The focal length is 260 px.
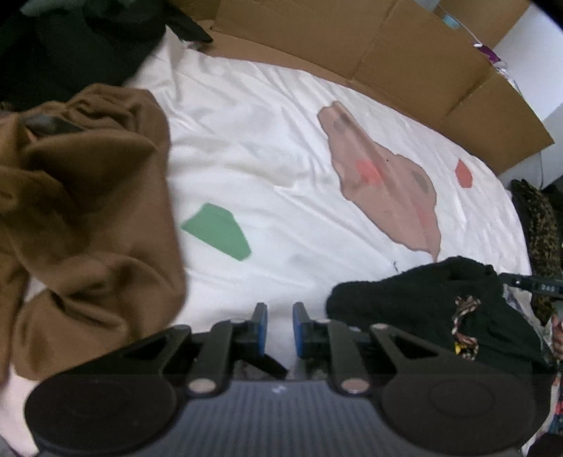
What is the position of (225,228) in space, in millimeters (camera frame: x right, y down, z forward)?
(-45, -13, 205)

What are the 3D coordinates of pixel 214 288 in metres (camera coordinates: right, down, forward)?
(-0.048, 0.032, 0.184)

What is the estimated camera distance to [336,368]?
66 millimetres

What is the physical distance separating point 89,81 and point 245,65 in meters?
0.220

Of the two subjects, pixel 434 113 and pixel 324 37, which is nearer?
pixel 324 37

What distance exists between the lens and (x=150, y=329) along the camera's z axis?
15.0 centimetres

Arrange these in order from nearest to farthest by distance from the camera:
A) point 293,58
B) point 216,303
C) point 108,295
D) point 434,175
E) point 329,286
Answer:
point 108,295 → point 216,303 → point 329,286 → point 434,175 → point 293,58

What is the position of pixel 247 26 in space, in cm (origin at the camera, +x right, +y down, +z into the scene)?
(-6.5, -42.9, 36.9)

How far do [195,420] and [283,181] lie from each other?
222 millimetres

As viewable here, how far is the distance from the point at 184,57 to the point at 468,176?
20.93 inches

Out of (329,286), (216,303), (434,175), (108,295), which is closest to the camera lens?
(108,295)

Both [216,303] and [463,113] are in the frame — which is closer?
[216,303]

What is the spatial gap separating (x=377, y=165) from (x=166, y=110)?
0.253 meters

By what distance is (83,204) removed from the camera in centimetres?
14.6

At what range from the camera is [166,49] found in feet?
0.730

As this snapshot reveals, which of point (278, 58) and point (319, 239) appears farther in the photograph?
point (278, 58)

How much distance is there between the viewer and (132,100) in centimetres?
18.3

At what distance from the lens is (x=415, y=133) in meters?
0.389

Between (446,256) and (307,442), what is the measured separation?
0.321 meters

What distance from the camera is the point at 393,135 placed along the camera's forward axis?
1.166 feet

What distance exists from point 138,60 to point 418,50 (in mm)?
459

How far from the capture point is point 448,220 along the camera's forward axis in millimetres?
316

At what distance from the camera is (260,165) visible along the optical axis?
240 mm
